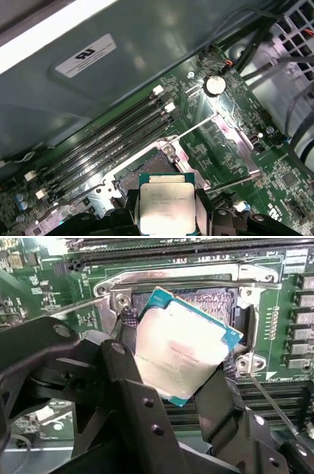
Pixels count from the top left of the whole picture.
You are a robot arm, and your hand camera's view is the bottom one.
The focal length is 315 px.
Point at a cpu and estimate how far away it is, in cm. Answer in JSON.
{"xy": [182, 346], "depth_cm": 14.3}
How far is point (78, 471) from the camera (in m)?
0.066
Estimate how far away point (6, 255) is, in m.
0.170
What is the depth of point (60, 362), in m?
0.099
